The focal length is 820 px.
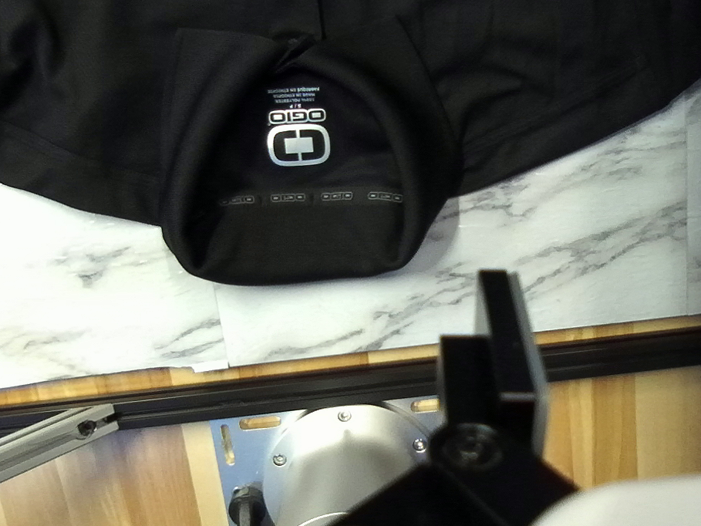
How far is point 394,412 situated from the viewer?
1.772 ft

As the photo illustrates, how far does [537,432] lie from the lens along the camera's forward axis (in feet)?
0.364

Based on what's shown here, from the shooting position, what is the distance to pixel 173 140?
48.8 cm

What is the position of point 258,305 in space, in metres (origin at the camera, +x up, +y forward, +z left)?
(-0.028, 0.533, 0.059)

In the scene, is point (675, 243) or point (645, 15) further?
point (675, 243)

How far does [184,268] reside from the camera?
0.504 meters

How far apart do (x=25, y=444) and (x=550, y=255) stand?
0.344 metres

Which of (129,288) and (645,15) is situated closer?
(645,15)

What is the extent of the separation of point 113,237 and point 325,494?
8.32 inches

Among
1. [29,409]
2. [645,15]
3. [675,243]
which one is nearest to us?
[645,15]

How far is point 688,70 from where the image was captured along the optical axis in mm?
478

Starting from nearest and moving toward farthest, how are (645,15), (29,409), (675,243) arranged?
(645,15), (675,243), (29,409)

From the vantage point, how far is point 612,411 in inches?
21.48

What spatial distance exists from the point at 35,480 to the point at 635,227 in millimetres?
441

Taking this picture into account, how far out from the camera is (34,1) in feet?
1.577

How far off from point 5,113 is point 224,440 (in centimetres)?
24.8

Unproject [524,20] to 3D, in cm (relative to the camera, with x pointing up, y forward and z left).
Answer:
(14.2, 47.4, -10.3)

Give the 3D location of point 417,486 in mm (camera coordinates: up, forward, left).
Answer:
(-28, 101, -9)

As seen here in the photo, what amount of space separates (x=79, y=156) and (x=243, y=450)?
22.0 cm

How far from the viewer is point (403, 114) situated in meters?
0.478

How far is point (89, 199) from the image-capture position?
51.2 cm

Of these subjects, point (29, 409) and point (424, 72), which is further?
point (29, 409)

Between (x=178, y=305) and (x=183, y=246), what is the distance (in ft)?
0.180
